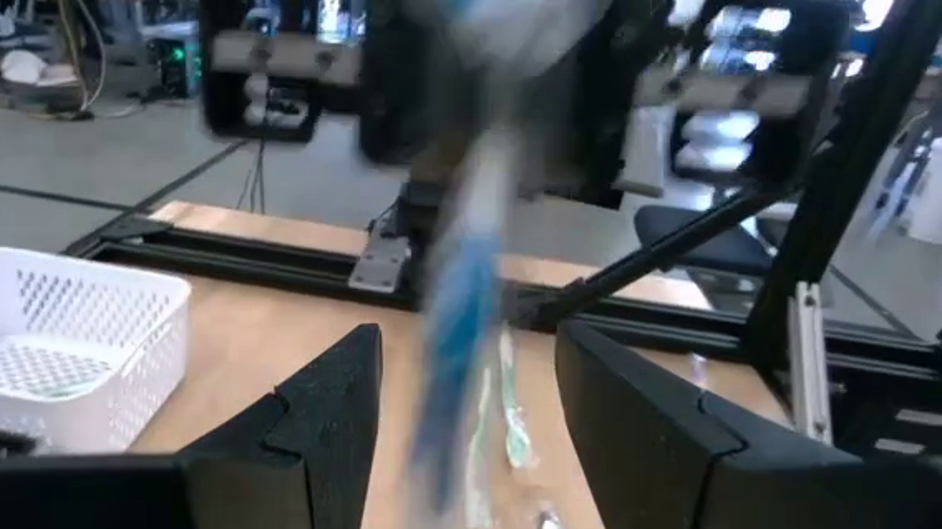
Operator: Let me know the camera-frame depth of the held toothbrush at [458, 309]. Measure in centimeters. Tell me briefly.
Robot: Roughly 9.8 cm from the viewpoint.
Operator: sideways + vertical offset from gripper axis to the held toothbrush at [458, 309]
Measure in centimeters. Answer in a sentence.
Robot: 0.2 cm to the left and 1.1 cm up should do it.
